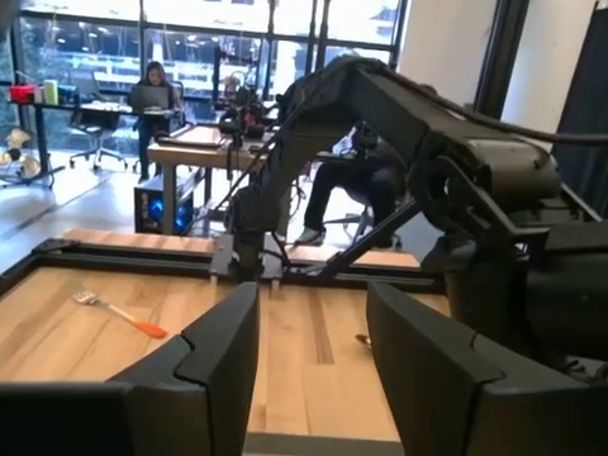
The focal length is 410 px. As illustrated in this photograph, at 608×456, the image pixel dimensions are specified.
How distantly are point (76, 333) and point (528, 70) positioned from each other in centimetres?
383.4

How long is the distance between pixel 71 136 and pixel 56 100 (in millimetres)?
379

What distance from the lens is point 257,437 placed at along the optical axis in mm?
414

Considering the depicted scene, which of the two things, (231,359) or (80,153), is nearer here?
(231,359)

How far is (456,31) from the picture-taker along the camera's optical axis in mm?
3669

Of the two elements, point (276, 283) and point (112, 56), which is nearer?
point (276, 283)

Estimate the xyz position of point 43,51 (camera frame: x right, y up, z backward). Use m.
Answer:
(-2.602, 1.768, -3.937)

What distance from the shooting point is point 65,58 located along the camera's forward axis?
12.997 ft

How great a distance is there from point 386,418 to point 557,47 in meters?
3.536

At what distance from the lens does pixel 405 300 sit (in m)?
0.094

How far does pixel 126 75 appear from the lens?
13.209 feet

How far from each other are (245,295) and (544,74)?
12.606 ft

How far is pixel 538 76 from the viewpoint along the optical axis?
329.0cm

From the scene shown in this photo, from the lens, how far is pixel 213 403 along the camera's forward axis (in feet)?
0.195

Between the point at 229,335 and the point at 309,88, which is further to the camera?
the point at 309,88

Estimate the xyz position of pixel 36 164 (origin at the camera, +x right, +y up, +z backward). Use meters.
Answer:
(-2.694, 0.644, -3.952)

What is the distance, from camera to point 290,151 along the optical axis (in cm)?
48.8

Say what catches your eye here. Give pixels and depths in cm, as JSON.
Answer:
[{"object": "fork", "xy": [148, 329], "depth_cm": 56.6}]
